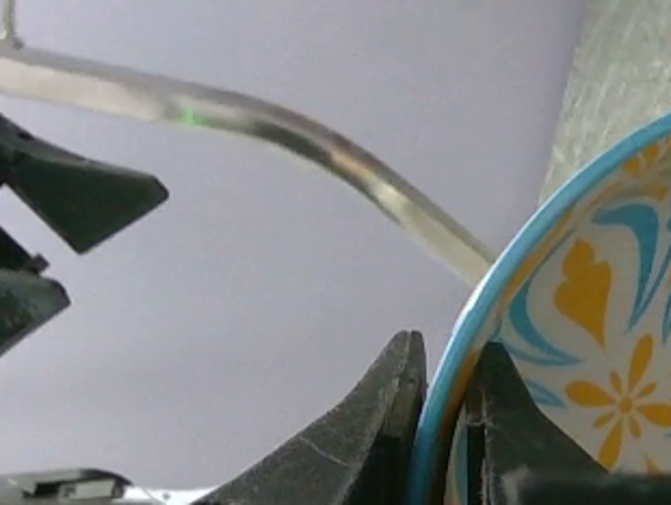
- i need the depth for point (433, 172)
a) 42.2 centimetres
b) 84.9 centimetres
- b
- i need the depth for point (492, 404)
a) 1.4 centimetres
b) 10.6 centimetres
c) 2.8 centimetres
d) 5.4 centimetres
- b
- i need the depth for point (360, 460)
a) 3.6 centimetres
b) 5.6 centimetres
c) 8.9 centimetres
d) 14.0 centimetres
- c
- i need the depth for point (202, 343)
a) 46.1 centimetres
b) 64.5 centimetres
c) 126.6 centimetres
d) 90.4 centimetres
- d
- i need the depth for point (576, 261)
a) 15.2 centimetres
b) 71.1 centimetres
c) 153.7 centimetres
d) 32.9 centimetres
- a
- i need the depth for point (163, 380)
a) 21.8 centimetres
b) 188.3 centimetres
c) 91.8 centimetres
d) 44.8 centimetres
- c
